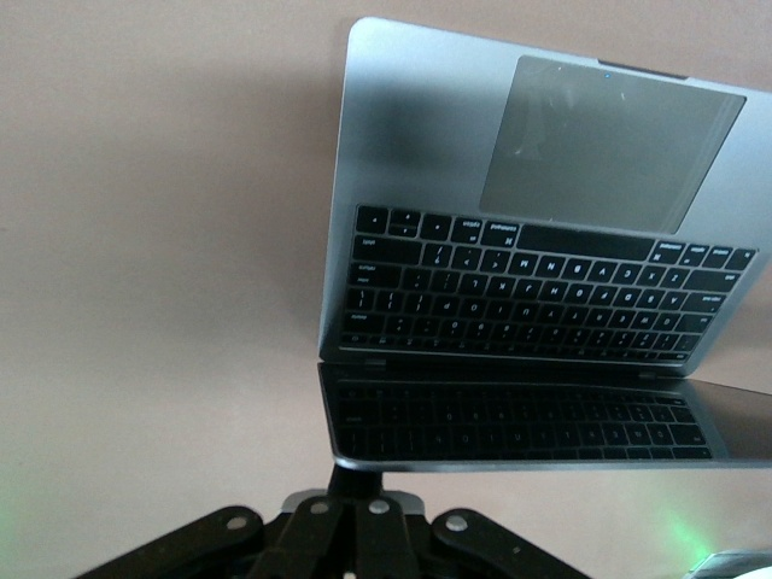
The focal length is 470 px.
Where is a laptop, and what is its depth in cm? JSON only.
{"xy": [550, 232], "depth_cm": 28.8}
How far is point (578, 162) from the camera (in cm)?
26.4
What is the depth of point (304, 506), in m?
0.118
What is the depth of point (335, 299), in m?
0.298
